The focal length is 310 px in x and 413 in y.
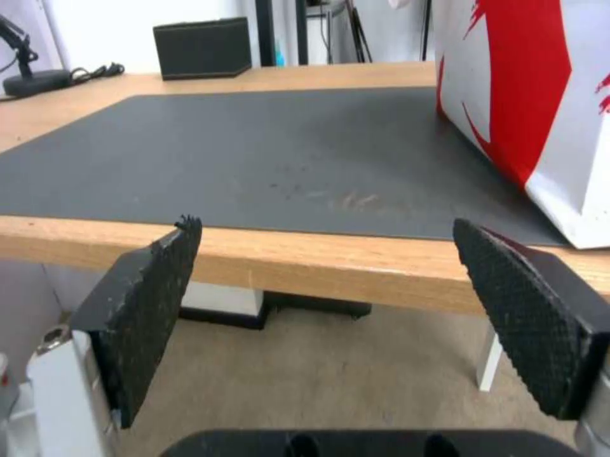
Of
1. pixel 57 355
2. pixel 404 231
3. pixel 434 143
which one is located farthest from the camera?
pixel 434 143

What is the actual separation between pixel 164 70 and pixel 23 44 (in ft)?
1.219

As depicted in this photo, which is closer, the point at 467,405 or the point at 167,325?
the point at 167,325

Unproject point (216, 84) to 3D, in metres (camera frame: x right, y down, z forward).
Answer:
(-0.202, -0.244, 0.704)

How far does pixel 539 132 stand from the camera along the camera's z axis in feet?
0.664

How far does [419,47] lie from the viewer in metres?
2.807

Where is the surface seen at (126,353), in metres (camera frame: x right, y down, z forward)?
(-0.045, 0.024, 0.077)

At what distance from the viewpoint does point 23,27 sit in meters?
0.908

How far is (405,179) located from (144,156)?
0.314 m

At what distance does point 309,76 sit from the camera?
0.716 meters

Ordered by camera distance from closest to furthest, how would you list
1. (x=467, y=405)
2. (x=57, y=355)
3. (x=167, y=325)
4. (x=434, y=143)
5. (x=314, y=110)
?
(x=57, y=355) < (x=167, y=325) < (x=434, y=143) < (x=314, y=110) < (x=467, y=405)

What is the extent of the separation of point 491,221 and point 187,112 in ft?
1.565

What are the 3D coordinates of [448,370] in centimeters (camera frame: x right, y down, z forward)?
(51.0, 38.7, 110.9)

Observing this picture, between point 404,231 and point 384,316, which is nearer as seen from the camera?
point 404,231

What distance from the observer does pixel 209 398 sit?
3.583 feet

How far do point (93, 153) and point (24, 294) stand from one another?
3.668ft

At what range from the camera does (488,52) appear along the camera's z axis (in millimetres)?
233

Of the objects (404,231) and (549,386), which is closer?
(549,386)

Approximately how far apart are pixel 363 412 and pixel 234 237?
36.83 inches

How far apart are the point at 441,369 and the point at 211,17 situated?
113.9 cm

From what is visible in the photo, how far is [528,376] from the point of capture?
0.083m

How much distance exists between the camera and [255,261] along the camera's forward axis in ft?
0.737

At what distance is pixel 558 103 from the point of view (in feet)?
0.613
